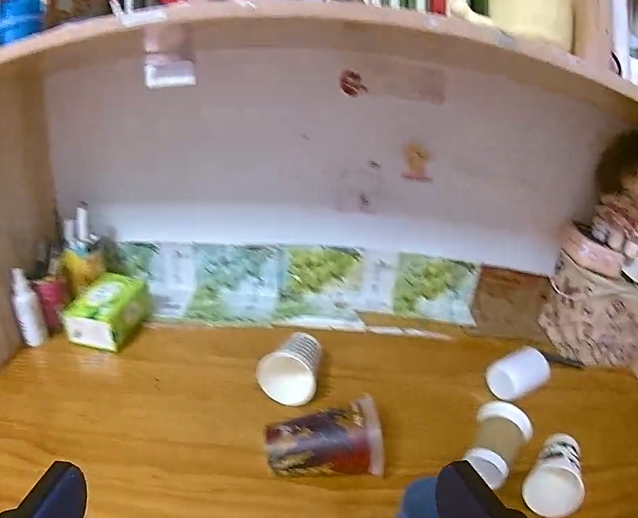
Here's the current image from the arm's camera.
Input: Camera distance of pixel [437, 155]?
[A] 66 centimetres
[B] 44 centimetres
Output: A
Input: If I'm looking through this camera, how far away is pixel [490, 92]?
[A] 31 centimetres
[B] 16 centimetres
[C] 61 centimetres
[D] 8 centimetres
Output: C
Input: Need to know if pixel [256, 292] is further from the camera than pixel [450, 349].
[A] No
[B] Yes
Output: B
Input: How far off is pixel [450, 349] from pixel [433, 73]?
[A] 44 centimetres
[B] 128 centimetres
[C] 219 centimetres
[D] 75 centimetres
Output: A
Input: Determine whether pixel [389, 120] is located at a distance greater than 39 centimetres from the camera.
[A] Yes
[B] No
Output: A
